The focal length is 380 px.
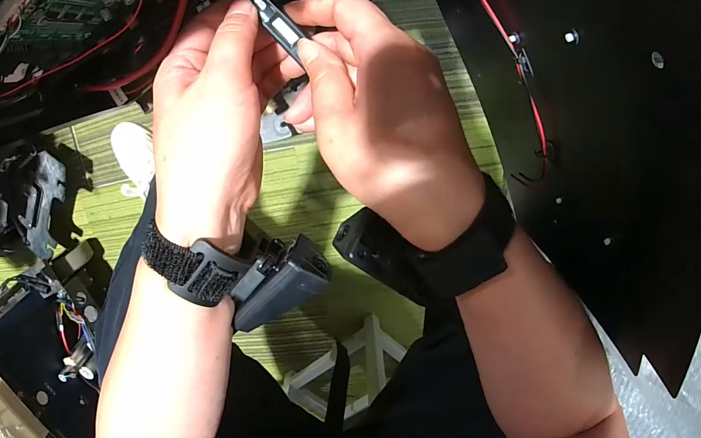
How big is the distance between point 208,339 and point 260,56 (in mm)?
173

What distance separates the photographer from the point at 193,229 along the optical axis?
0.538ft

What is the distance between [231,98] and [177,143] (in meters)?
0.032

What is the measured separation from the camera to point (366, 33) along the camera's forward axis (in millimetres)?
150

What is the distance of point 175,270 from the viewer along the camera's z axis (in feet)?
0.542

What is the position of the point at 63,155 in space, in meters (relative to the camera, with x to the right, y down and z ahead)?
(-0.606, -0.136, 0.629)

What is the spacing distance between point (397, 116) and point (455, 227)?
0.052 metres

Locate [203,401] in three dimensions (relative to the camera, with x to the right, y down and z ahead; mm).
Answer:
(-88, 117, 205)

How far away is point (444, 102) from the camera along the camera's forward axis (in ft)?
0.516

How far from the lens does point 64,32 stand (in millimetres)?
153

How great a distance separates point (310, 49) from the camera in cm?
18.3

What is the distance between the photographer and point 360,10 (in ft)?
0.498

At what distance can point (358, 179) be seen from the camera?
15.9 cm

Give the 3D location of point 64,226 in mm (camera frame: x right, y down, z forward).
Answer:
(-650, 22, 687)

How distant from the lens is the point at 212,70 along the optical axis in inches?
6.06

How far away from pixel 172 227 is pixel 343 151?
0.086 m
